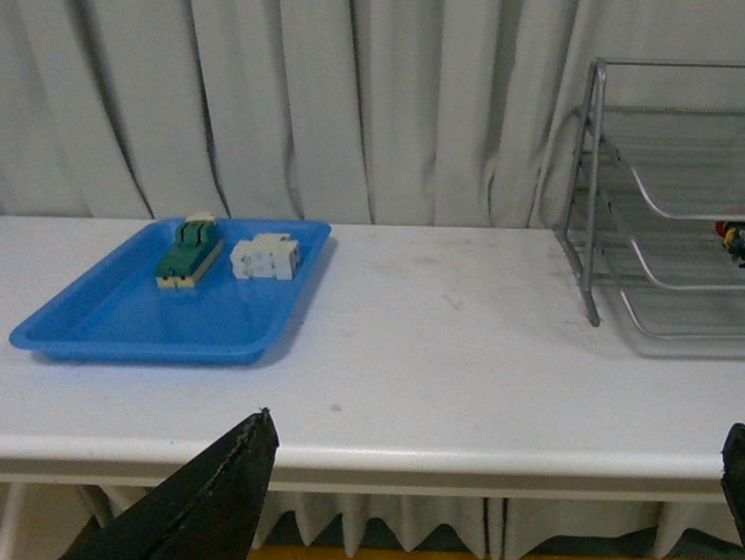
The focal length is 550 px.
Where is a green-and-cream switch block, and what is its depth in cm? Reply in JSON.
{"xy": [189, 251], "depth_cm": 69.4}
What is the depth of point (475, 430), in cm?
47.1
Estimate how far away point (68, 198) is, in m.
0.84
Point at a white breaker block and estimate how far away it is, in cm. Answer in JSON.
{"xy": [263, 257], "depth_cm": 67.8}
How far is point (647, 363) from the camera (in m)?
0.56
